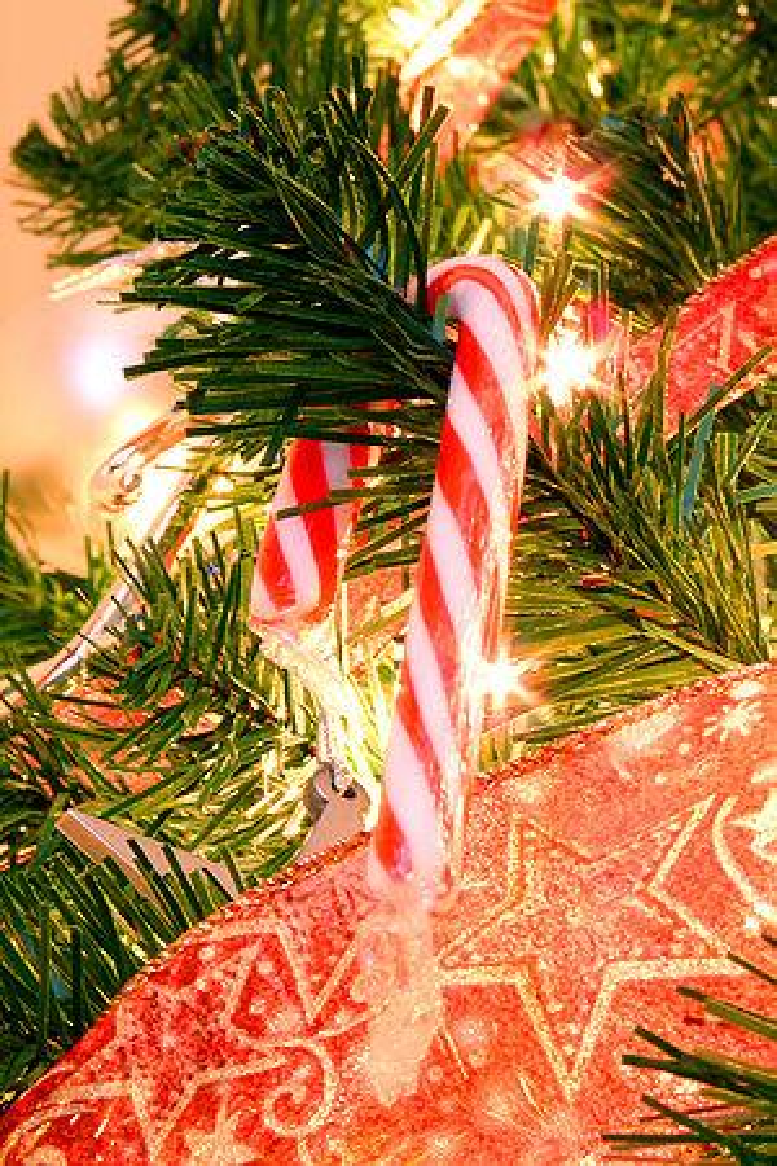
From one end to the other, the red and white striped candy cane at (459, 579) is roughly 8 cm.
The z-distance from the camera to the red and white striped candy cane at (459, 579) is 32 cm.
